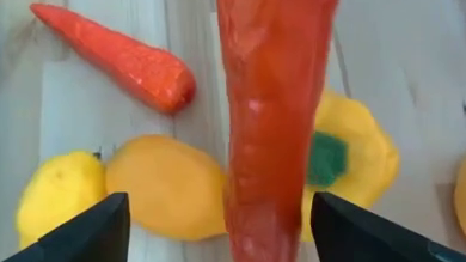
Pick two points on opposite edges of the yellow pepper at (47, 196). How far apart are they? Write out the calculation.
Actual size ≈ 5.6 cm
Opposite edges: (16, 217), (100, 164)
Size in pixels = sqrt((100 - 16)^2 + (217 - 164)^2) = 99 px
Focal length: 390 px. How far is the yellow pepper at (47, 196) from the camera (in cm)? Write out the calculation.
Distance from the camera = focal length * actual size / size in pixels = 390 * 5.6 / 99 = 22.1 cm
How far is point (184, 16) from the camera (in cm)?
29.7
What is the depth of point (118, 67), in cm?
26.1
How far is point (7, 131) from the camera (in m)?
0.282
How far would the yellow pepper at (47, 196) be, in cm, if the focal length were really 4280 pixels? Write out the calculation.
Distance from the camera = focal length * actual size / size in pixels = 4280 * 5.6 / 99 = 242.1 cm
